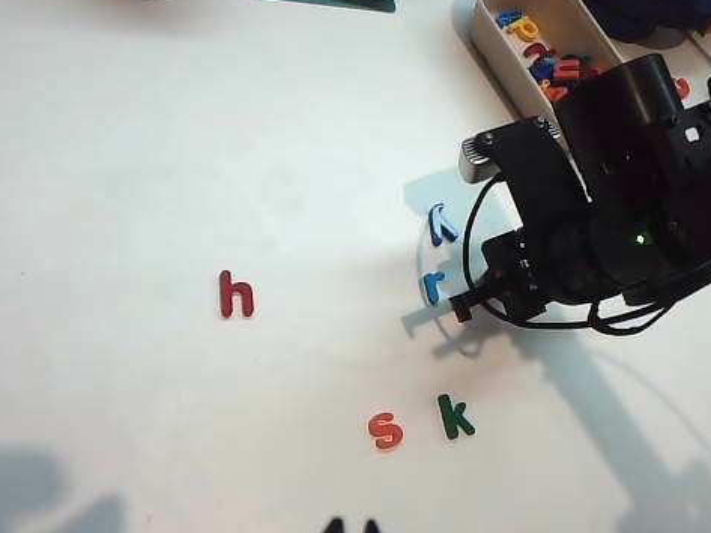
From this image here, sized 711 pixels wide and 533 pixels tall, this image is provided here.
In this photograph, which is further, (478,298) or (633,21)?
(633,21)

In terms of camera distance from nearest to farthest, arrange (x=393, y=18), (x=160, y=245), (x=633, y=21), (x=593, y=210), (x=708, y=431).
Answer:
(x=593, y=210), (x=160, y=245), (x=708, y=431), (x=393, y=18), (x=633, y=21)

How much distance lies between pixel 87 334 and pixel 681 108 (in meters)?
0.361

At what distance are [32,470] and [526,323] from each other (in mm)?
331

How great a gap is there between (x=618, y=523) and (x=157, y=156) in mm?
423

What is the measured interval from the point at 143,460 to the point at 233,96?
0.881 feet

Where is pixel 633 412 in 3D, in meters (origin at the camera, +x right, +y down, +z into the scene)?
(0.221, 0.116, 0.527)

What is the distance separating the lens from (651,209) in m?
0.330

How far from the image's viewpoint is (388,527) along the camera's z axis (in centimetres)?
44.0

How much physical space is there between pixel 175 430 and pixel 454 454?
0.186m

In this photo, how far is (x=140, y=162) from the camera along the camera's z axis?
1.596 ft

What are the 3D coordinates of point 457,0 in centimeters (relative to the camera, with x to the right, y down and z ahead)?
(9.6, -25.0, 64.0)

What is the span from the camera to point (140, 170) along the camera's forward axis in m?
0.484

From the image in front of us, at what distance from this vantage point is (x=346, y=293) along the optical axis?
0.494 m

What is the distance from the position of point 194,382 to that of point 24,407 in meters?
0.093

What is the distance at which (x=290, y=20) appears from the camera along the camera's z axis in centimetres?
57.1

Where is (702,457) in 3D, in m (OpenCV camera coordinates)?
(0.280, 0.154, 0.529)

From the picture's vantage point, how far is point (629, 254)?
34.6 centimetres

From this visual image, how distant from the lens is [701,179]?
0.968ft

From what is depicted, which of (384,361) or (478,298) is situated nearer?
(478,298)

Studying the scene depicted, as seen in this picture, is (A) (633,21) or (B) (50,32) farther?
(A) (633,21)

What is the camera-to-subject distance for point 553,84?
612 millimetres

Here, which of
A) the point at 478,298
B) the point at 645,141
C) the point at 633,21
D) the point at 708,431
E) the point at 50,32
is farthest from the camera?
the point at 633,21
